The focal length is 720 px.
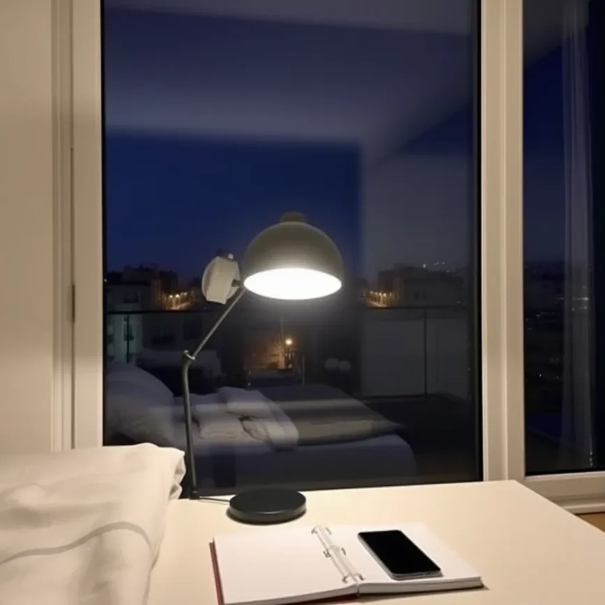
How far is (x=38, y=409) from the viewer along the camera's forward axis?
197cm

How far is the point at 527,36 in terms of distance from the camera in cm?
236

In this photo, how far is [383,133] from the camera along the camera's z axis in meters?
2.31

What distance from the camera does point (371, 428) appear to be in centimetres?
236

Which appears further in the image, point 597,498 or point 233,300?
point 597,498

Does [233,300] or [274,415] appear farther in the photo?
[274,415]

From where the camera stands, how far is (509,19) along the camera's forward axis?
2.27 metres

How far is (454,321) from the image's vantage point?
2.38 meters

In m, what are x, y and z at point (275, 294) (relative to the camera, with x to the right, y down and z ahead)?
(-0.06, -0.02, 1.66)

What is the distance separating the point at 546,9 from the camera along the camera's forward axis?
7.79 feet

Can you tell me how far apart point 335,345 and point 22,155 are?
109 centimetres

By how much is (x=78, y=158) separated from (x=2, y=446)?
0.82 meters

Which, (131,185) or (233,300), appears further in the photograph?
(131,185)

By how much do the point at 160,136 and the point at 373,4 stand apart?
0.82 meters

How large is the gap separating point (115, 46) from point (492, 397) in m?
1.60

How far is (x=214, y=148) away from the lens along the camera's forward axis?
7.22 ft

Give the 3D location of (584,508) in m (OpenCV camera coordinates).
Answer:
(0.94, 0.69, 2.40)

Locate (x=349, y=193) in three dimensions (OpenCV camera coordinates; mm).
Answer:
(153, -352, 2294)

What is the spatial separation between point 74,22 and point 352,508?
4.98ft

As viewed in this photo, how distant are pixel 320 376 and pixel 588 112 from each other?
1.28m

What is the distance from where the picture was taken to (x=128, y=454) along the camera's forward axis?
153cm
